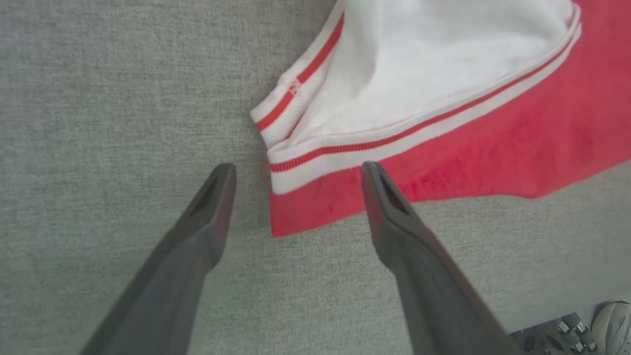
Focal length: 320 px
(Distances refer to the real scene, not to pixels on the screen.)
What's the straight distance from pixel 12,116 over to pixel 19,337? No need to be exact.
approximately 0.08 m
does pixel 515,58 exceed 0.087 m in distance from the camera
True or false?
true
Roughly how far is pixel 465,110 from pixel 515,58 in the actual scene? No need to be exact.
approximately 0.03 m
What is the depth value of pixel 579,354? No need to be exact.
approximately 0.50 m
